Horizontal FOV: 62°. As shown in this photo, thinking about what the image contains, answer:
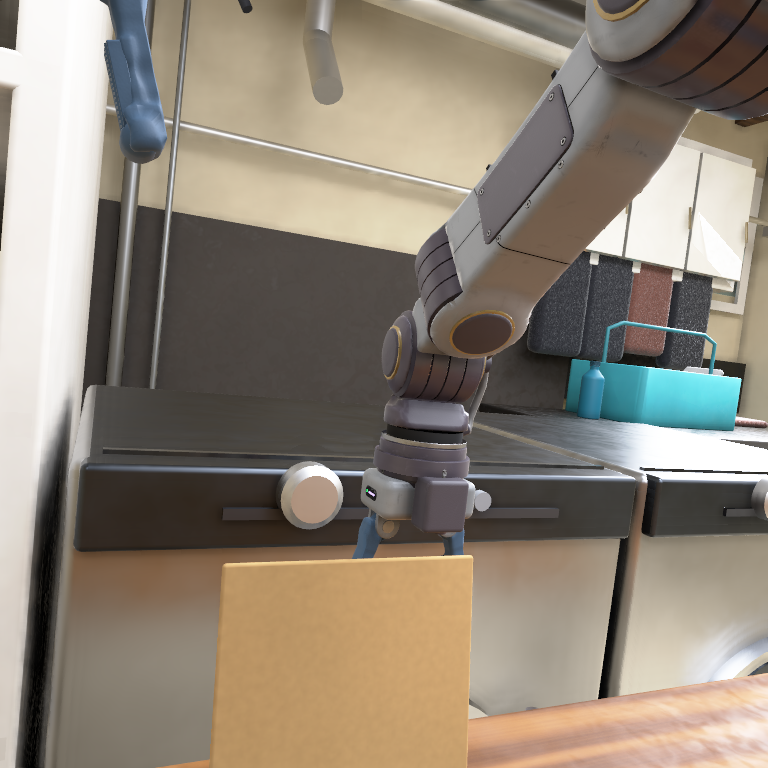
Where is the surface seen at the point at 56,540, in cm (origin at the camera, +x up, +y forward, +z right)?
(-28.3, 116.4, -59.2)

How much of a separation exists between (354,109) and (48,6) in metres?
2.173

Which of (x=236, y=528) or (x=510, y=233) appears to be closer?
(x=510, y=233)

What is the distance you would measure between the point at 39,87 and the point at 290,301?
1.918 meters

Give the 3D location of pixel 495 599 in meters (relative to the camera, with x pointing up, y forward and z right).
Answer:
(-0.288, 0.859, 0.149)

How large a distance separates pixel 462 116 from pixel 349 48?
0.563m

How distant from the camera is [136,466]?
0.644 m

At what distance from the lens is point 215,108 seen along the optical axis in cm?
240.8

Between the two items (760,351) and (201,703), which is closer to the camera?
(201,703)

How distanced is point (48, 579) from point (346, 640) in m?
0.831

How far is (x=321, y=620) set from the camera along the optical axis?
1.138ft

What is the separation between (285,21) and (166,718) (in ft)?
8.214

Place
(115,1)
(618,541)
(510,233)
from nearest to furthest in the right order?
(115,1) < (510,233) < (618,541)

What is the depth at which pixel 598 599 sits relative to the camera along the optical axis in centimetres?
93.2

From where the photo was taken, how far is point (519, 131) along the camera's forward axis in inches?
13.35

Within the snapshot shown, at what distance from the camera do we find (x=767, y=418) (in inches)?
136.44

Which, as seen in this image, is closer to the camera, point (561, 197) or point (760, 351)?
point (561, 197)

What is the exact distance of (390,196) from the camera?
272.2 centimetres

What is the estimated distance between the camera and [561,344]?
2.849 meters

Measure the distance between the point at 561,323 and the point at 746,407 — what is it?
4.911 ft

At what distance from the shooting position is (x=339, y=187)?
263.0 cm

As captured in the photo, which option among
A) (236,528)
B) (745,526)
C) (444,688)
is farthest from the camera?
(745,526)

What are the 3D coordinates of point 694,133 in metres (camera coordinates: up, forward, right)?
(1.306, 3.356, 1.619)
